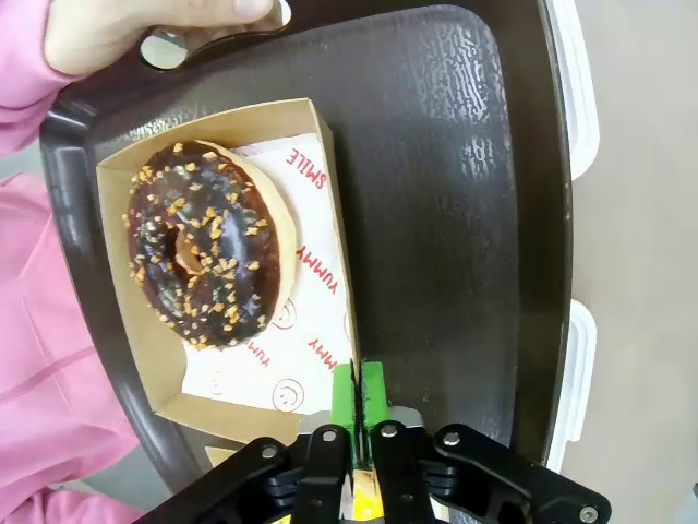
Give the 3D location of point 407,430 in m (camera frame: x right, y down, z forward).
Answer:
(0.017, 0.046, 0.103)

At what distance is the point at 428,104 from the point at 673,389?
0.45 metres

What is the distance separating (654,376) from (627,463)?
0.474ft

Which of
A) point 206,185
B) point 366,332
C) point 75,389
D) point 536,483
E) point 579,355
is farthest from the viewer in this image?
point 75,389

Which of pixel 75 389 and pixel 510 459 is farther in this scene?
pixel 75 389

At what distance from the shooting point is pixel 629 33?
0.25 m

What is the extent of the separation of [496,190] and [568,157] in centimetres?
3.9

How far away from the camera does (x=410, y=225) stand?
0.17 m

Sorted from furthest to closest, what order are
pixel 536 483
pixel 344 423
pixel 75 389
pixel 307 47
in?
pixel 75 389 → pixel 307 47 → pixel 344 423 → pixel 536 483

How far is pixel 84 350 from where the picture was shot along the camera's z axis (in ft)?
1.25

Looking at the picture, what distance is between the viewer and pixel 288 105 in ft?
0.44

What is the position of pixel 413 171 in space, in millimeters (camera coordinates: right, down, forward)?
(28, -41, 164)

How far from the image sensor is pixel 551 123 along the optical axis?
0.12 m

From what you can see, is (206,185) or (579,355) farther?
(579,355)

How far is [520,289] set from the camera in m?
0.16

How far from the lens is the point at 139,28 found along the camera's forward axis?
4.89 inches

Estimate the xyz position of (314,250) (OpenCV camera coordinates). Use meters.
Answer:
(-0.014, -0.007, 0.166)

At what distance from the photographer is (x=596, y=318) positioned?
1.128 feet

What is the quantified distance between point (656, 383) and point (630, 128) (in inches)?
11.26

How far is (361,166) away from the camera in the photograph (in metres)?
0.17

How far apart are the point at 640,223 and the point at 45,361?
637 millimetres

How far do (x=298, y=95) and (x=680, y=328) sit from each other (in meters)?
0.44
